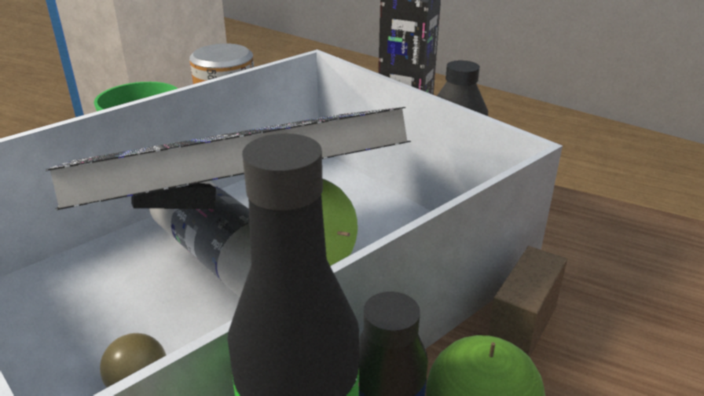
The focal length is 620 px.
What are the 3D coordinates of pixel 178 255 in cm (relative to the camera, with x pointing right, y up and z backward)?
(-15.4, -5.1, -55.1)

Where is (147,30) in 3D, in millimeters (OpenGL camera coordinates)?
(-737, 604, -2230)

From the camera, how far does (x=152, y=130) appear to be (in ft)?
1.86

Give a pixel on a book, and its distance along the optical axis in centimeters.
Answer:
(214, 156), 38.1 centimeters

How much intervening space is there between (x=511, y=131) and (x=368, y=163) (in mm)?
195

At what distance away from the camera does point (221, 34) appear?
2599 mm

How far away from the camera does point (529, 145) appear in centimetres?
49.6

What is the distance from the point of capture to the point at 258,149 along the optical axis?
235mm

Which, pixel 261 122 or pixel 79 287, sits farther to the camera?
pixel 261 122

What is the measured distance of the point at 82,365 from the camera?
0.44 m

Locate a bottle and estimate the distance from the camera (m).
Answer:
(291, 282), 0.248 m

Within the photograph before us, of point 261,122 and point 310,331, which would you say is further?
point 261,122

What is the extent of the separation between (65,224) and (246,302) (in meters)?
0.35

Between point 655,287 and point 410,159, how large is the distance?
24.5cm

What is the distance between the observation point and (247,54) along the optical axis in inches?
25.57

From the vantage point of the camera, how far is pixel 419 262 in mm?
406

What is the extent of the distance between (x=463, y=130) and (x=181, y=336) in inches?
11.42

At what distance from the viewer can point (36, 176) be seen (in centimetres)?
51.2

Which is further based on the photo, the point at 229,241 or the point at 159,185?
the point at 229,241

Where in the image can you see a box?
[527, 298]
